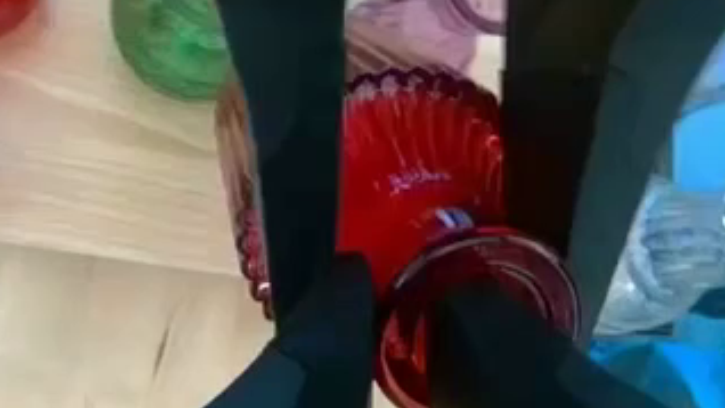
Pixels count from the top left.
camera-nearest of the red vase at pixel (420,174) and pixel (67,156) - The red vase at pixel (420,174)
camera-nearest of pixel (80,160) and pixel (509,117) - Pixel (509,117)
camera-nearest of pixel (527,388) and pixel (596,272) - Pixel (527,388)
